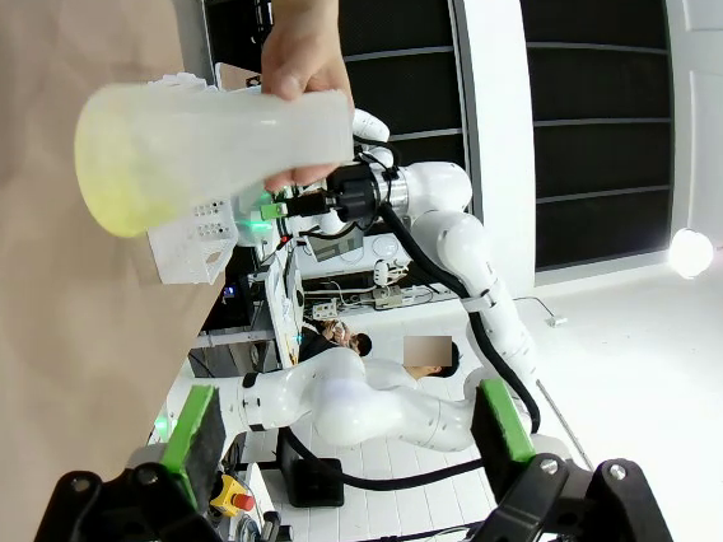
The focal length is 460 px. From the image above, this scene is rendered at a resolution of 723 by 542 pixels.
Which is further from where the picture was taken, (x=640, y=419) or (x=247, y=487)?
(x=640, y=419)

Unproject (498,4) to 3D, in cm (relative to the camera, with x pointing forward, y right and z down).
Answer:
(377.5, 132.9, -255.2)

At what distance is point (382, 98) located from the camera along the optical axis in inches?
175.64

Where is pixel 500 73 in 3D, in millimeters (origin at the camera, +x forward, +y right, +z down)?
(4091, 1375, -1933)

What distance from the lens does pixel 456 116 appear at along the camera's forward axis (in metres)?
4.545

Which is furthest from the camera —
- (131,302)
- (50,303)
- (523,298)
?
(523,298)

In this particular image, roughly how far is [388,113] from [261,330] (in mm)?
3166

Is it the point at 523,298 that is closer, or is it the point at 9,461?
the point at 9,461

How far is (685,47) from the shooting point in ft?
12.017

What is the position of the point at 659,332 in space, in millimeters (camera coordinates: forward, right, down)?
(3830, 2928, 611)

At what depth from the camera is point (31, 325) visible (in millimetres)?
307

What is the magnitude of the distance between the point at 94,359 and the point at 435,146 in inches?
182.65

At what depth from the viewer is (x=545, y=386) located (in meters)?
3.592

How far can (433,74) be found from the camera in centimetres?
434.9

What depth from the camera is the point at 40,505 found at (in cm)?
26.2

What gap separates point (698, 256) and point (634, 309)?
1.992 m

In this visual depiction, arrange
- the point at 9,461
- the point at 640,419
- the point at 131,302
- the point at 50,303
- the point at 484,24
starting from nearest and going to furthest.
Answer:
1. the point at 9,461
2. the point at 50,303
3. the point at 131,302
4. the point at 640,419
5. the point at 484,24

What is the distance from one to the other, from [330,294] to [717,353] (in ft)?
13.866

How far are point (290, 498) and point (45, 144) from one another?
306.7cm

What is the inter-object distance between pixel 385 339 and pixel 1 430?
4569 mm

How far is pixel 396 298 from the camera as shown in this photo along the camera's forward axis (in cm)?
532.3

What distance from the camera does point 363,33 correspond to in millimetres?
4160

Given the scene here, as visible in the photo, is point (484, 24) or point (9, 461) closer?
point (9, 461)
